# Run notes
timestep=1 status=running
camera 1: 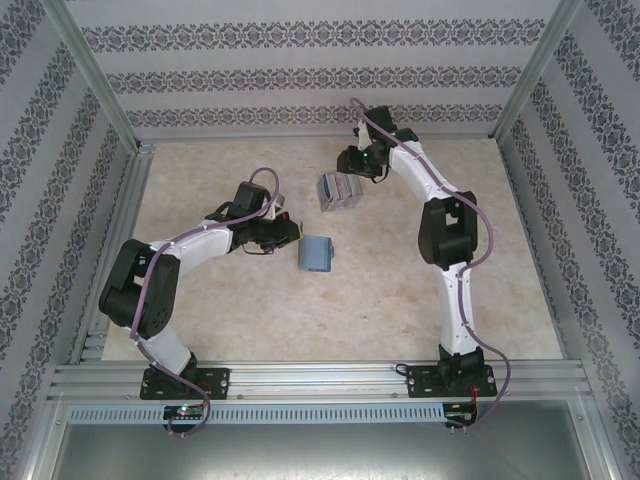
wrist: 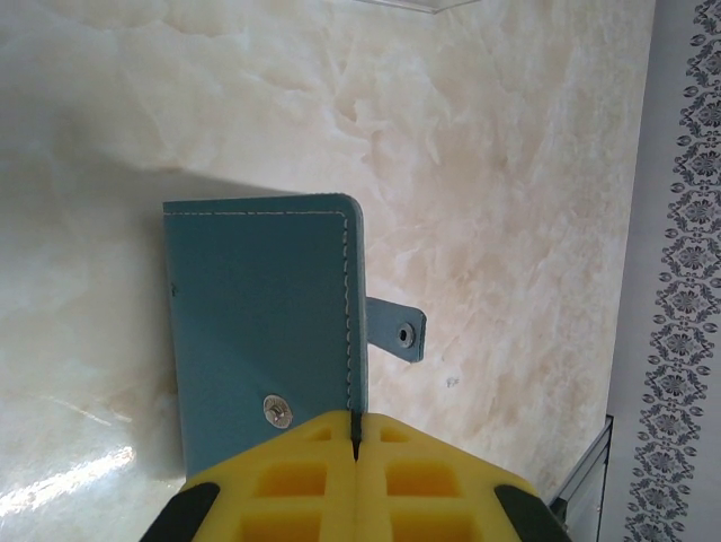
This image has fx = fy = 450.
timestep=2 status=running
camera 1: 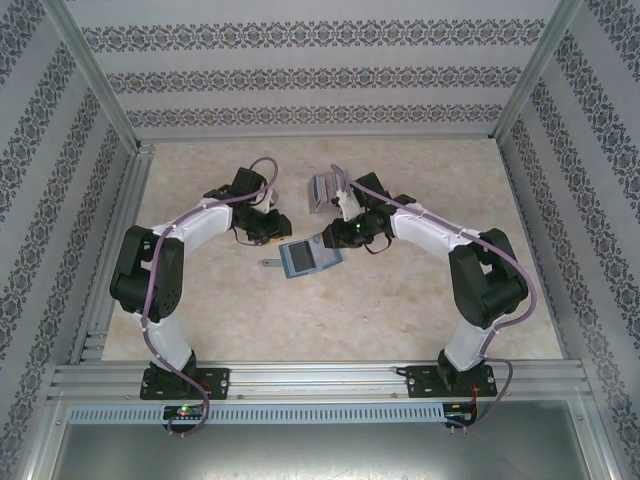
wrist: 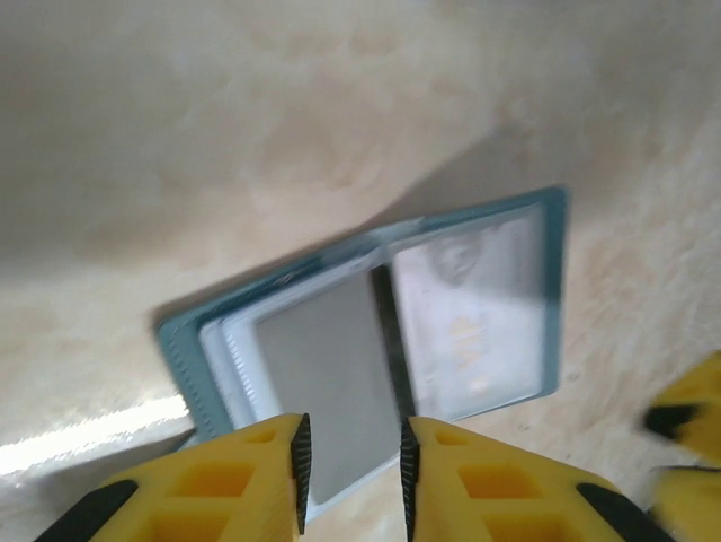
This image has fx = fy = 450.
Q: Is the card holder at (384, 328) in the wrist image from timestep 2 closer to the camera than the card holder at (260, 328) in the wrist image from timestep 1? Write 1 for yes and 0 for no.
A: 0
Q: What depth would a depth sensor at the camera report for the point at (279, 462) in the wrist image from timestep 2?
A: 2.7 inches.
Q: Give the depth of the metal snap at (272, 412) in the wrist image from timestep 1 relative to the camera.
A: 4.6 inches.
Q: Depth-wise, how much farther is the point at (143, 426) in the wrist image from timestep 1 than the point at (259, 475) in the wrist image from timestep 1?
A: 3.1 inches.
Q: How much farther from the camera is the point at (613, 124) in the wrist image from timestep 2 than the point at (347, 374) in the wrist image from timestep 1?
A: 5.8 inches.
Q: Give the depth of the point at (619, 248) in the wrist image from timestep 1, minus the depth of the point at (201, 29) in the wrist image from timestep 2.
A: 17.8 inches.
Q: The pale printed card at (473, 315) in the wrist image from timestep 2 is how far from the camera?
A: 7.1 inches.
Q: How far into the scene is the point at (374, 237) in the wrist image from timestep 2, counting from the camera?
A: 6.4 inches.
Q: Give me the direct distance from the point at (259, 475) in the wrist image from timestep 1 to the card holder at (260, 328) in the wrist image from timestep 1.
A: 1.9 inches.
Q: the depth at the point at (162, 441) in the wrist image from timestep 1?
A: 6.0 inches.
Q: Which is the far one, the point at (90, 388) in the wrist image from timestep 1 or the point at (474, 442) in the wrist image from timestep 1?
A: The point at (474, 442) in the wrist image from timestep 1.
